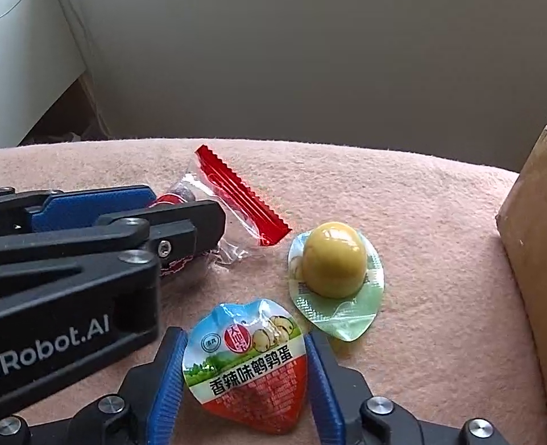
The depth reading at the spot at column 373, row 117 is 643 mm.
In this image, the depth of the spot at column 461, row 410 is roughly 103 mm.
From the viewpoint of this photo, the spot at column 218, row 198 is 142 mm away.
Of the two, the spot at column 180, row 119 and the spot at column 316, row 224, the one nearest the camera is the spot at column 316, row 224.
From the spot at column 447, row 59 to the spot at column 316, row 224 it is 537 mm.
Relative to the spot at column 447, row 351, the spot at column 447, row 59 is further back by 392 mm.
